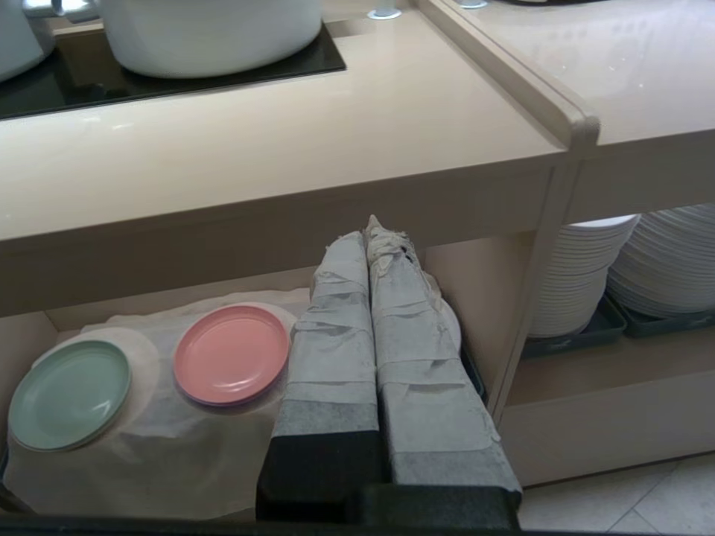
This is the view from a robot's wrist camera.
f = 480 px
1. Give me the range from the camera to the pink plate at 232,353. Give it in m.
0.781
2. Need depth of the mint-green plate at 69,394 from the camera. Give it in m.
0.731
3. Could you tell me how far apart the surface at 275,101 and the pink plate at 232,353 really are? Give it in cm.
42.0
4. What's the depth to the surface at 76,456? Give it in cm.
67.8
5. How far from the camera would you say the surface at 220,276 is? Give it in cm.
46.7
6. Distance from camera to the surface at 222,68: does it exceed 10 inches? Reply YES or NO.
YES
